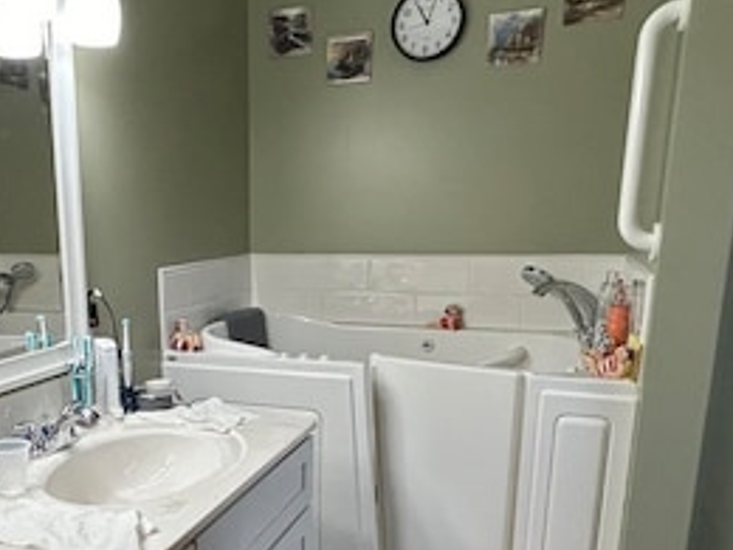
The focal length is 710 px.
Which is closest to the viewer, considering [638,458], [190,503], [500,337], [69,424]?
[190,503]

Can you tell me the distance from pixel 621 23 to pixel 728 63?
1064 millimetres

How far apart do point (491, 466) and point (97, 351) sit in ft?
3.45

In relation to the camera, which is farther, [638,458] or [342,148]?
[342,148]

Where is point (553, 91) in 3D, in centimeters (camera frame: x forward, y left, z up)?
(272, -56, 56)

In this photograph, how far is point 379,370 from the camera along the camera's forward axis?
1.99 meters

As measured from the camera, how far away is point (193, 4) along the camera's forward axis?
7.84ft

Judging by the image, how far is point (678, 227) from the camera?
5.62 feet

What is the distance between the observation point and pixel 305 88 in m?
2.84

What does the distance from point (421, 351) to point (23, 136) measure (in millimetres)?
1586

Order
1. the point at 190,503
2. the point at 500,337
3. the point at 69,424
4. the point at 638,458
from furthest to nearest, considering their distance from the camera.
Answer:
the point at 500,337 > the point at 638,458 > the point at 69,424 > the point at 190,503

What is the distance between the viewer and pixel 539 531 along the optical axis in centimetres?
188

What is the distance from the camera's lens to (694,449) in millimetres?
1725

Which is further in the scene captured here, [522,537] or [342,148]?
[342,148]

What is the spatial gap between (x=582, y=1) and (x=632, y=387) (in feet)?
4.66

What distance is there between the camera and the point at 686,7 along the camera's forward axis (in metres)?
1.81

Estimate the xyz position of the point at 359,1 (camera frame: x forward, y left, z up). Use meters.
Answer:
(2.79, 0.07, 0.93)

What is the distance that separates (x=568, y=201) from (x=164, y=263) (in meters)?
1.39

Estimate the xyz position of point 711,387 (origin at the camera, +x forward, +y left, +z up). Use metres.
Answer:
(1.77, -0.72, -0.27)

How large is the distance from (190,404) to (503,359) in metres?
0.94

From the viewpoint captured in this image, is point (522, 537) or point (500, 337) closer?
point (522, 537)

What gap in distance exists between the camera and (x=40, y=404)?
1.51 m

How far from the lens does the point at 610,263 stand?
267 cm
